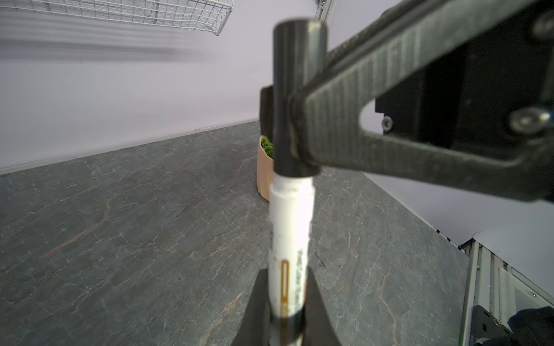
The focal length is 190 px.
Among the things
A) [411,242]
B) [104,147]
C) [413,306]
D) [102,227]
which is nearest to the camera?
[102,227]

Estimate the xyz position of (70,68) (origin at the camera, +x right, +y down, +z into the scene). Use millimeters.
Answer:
(-380, -172, 351)

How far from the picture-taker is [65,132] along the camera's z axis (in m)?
0.392

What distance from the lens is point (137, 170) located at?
16.47 inches

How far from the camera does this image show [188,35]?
45.1 cm

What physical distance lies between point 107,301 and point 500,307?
73.0cm

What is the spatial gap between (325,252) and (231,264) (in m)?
0.188

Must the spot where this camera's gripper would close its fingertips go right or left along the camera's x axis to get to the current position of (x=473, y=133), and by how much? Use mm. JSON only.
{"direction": "right", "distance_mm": 63}

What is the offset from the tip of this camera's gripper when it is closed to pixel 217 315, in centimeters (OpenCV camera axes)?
(-9.1, 14.5, 18.7)

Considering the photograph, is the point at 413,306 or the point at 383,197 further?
the point at 383,197

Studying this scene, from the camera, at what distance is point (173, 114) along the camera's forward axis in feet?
1.687

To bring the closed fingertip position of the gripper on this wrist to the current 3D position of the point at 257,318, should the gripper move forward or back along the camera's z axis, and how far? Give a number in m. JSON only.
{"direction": "back", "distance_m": 0.034}

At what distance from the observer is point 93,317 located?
0.810ft

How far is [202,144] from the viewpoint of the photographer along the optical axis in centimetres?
53.4

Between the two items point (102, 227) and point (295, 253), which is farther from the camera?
point (102, 227)

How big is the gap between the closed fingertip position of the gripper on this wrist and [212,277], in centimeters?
26.8

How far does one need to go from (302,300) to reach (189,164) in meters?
0.466

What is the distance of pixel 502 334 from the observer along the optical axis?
368mm

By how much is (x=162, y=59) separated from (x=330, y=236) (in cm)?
53.0

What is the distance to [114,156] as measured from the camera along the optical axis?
1.404ft

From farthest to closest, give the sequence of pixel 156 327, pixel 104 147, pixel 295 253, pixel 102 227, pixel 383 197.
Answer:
pixel 383 197
pixel 104 147
pixel 102 227
pixel 156 327
pixel 295 253

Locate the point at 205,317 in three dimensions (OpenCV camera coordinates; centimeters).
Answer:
(-10.6, 19.5, 27.6)

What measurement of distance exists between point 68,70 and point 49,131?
0.392 feet

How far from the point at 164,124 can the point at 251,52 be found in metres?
0.315

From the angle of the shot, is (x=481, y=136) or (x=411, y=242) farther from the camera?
(x=411, y=242)

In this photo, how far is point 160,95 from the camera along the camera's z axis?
0.472 metres

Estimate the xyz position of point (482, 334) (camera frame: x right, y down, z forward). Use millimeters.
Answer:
(371, 283, 357)
